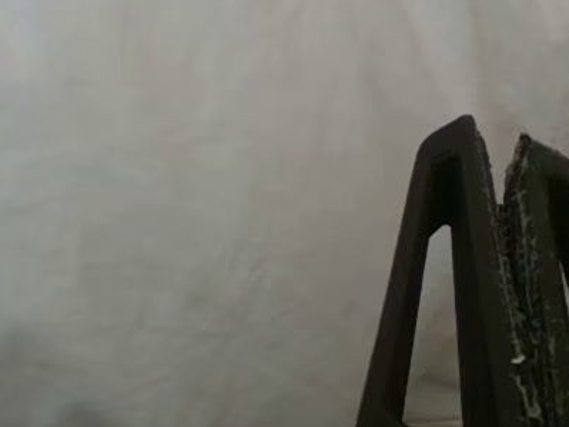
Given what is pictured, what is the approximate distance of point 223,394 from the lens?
0.347 m

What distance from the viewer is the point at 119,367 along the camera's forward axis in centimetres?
31.7

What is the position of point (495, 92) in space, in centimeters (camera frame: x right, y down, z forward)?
(9.2, -5.3, 39.5)

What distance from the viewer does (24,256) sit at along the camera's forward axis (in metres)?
0.298

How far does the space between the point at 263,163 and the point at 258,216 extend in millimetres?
19

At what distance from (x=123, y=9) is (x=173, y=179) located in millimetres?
60

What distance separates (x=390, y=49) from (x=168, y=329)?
5.49 inches

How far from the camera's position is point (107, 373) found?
31.6cm

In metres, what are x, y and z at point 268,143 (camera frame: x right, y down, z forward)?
(-0.005, -0.025, 0.337)

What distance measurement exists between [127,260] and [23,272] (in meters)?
0.032

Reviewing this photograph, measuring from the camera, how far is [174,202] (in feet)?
1.050

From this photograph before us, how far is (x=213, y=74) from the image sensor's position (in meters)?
0.331

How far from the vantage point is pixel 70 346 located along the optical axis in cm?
30.7

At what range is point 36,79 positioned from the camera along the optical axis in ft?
1.001

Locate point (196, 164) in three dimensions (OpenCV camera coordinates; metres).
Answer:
(-0.029, -0.016, 0.324)

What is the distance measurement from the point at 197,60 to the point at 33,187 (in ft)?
0.233

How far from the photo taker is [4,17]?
31.0 cm
